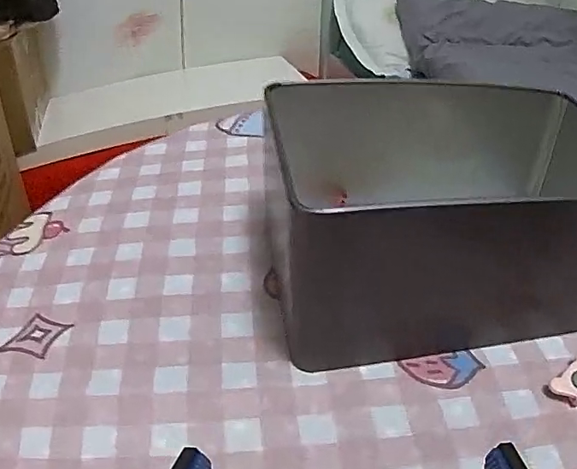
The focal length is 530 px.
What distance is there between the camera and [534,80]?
3.165ft

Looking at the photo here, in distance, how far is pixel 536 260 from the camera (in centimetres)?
16.0

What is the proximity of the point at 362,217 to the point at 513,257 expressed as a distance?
5.5 cm

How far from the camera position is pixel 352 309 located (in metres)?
0.163

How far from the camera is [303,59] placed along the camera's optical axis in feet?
4.688

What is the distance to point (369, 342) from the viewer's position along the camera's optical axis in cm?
17.3

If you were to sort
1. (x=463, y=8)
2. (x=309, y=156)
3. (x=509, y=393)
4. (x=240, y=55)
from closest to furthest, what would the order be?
(x=509, y=393)
(x=309, y=156)
(x=463, y=8)
(x=240, y=55)

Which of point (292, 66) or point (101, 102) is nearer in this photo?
point (101, 102)

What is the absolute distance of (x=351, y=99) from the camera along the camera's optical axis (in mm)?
217

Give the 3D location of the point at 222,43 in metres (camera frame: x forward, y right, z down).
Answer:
(1.332, -0.180, -0.508)

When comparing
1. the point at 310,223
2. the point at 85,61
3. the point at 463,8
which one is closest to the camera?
the point at 310,223

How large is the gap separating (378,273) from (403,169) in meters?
0.101

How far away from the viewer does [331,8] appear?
130.6cm

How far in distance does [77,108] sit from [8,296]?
1077 millimetres

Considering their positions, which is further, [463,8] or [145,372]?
[463,8]

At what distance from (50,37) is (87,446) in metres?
1.278

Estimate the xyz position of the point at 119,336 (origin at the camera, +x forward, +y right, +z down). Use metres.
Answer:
(0.191, -0.065, 0.036)

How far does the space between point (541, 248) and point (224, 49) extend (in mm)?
1312

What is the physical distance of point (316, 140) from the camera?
0.745 feet

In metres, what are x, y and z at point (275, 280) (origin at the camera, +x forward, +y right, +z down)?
(0.214, -0.005, 0.018)

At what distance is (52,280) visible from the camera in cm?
21.7

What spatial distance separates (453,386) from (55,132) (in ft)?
3.597

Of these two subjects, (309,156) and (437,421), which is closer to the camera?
(437,421)
